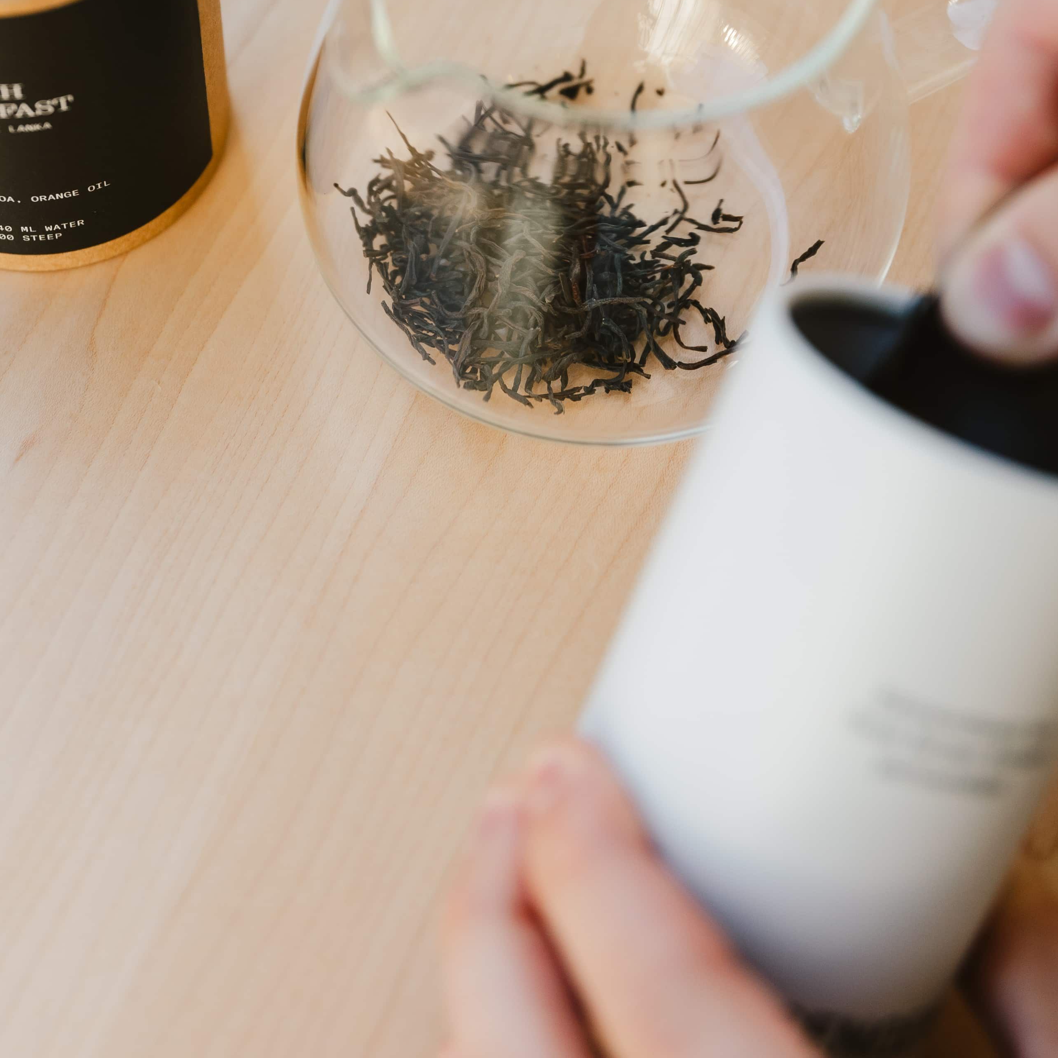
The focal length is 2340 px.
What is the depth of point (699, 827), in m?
0.35
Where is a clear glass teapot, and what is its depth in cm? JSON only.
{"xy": [643, 52], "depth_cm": 50.1}
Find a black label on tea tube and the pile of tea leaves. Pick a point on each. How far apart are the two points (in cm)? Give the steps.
Black label on tea tube: pixel (49, 110), depth ≈ 43.4 cm
Pile of tea leaves: pixel (539, 259), depth ≈ 45.5 cm
Difference in the image plane ≈ 9.5 cm
Depth difference = 45.5 − 43.4 = 2.1 cm
Straight-line distance = √(difference in the image plane² + depth difference²) = √(9.5² + 2.1²) = 9.7 cm
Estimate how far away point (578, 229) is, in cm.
45.4
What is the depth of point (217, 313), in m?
0.48
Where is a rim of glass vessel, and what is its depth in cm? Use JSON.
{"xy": [590, 115], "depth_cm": 38.4}
